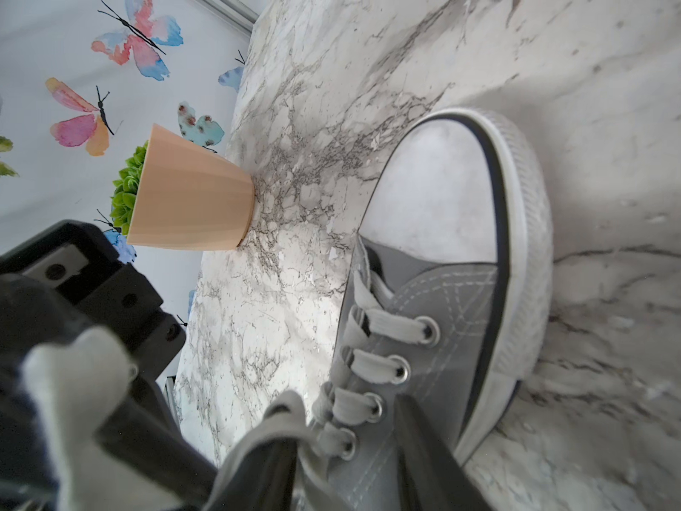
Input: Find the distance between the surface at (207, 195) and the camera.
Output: 13 in
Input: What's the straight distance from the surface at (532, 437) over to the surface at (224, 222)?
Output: 13 in
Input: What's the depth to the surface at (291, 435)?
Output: 3 in
